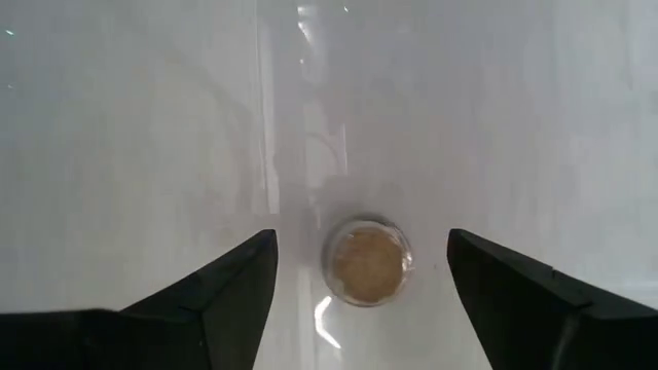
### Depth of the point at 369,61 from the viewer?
20.4 centimeters

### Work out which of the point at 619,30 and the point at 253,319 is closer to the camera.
the point at 253,319

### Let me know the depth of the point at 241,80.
20.5 centimeters

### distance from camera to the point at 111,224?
20.3 centimeters

